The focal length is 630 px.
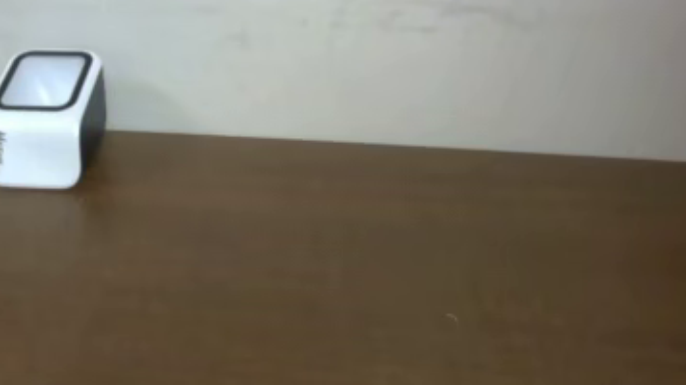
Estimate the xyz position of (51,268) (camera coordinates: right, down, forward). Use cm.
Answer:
(-20.0, 5.2, 40.3)

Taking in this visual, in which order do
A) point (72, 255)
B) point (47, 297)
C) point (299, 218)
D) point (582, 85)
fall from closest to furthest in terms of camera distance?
point (47, 297), point (72, 255), point (299, 218), point (582, 85)

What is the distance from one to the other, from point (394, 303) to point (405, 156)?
0.760ft

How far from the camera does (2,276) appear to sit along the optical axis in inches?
15.32

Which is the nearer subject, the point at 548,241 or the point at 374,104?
the point at 548,241

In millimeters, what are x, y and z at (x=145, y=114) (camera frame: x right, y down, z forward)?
(-201, -80, 614)

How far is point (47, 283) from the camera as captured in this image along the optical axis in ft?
1.273

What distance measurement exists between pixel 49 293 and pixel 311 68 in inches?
12.85

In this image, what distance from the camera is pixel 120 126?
0.621m

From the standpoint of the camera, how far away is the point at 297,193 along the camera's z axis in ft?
1.734

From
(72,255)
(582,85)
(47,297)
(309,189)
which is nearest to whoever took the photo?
(47,297)

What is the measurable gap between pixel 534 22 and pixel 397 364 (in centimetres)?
35.9

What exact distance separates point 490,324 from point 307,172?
0.229m

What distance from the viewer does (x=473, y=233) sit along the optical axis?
0.495m

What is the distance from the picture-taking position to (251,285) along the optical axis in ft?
1.342

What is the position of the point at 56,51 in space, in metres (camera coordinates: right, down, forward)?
(-0.265, -0.132, 0.548)

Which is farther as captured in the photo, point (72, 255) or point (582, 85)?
point (582, 85)

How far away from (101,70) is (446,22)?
12.36 inches

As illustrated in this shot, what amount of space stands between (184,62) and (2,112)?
17.9cm

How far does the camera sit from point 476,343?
382 mm

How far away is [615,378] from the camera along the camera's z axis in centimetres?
37.0

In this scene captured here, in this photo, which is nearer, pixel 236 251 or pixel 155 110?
pixel 236 251

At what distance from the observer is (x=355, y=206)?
1.694 feet
